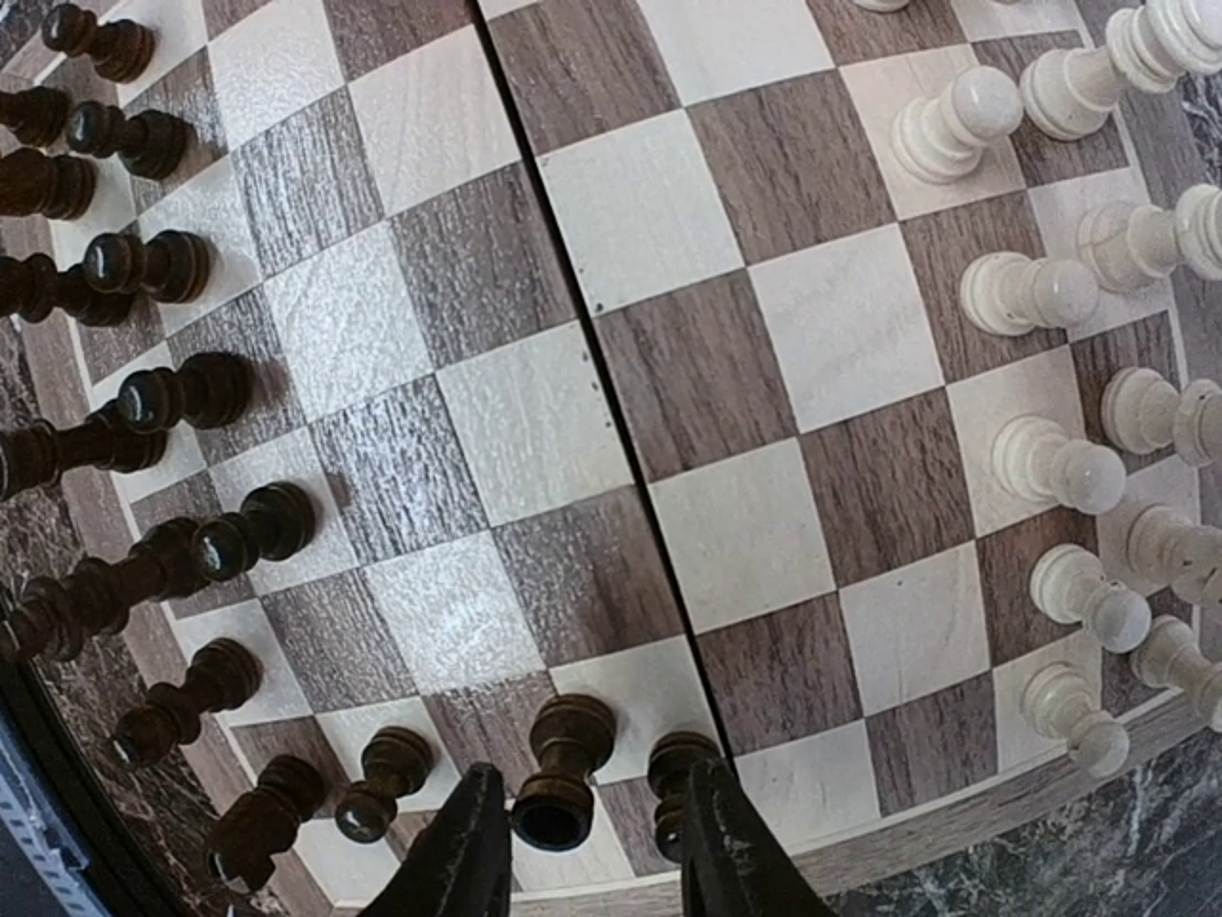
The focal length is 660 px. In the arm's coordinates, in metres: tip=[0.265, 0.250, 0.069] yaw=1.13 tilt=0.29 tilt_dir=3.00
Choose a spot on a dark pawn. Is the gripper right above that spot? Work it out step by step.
Dark pawn: at (575, 725)
Where the gripper would land: (610, 695)
Error right in the picture ≈ -0.006 m
Error up in the picture ≈ -0.003 m
Picture right, in the arm's axes = (cos(yaw), sin(yaw)) = (cos(1.13), sin(1.13)) = (0.427, 0.904)
Picture up, in the arm's axes = (-sin(yaw), cos(yaw)) = (-0.904, 0.427)
Move = error right * picture right + error up * picture up = -0.006 * (0.427, 0.904) + (-0.003) * (-0.904, 0.427) = (0.000, -0.007) m
Goal = tip + move = (0.265, 0.250) + (0.000, -0.007) = (0.265, 0.243) m
Length of the move = sqrt(0.000^2 + (-0.007)^2) = 0.007 m
Lined up (within 0.02 m)? 0.007 < 0.02, so yes
